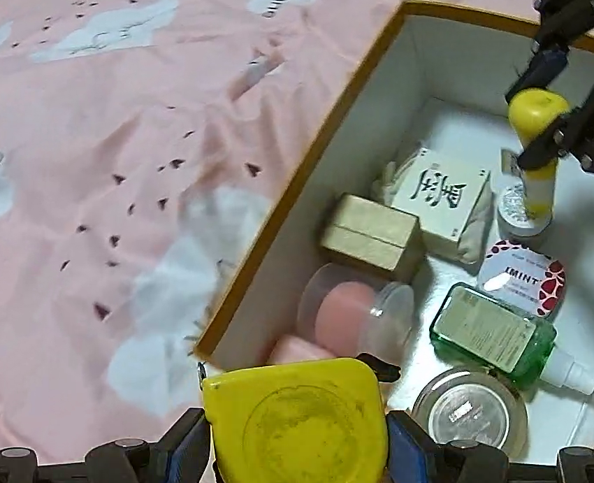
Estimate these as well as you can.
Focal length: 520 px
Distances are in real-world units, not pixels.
Query: Point [544, 240] is how far from point [184, 181]? No need to be exact. Don't use digits.
Result: twenty-eight centimetres
Query: Point [504, 372] vs point [572, 183], which is nearer the lens?
Result: point [504, 372]
Query: Between point [383, 46] and point [355, 318], how far is it? No need to be exact. Don't use digits.
Result: nineteen centimetres
Query: Kindly provide the distance between point [22, 427] and point [572, 183]. No need to be exact. Don't use digits.
Result: forty-five centimetres
